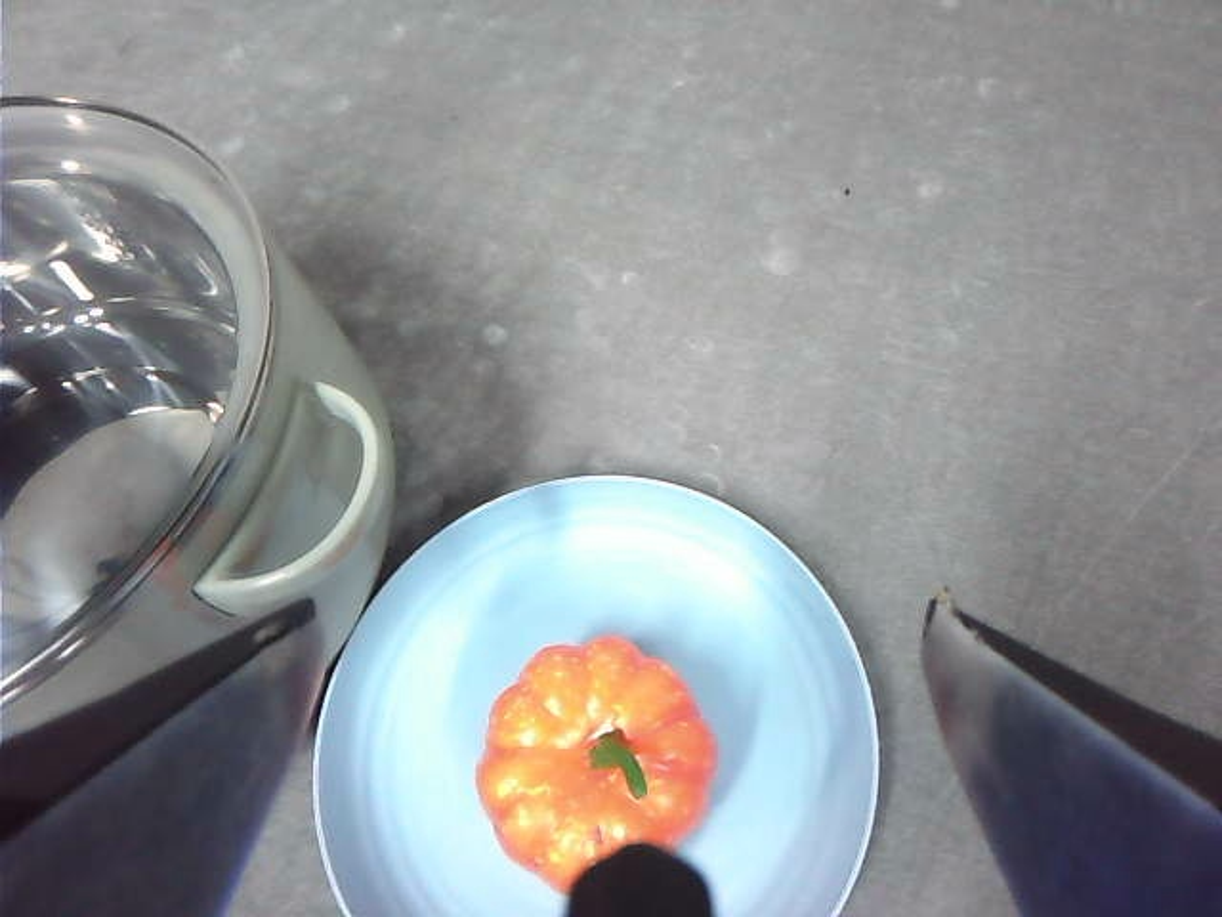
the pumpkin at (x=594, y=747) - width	7.4 centimetres
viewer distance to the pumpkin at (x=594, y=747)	27.3 centimetres
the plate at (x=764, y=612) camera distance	34.2 centimetres
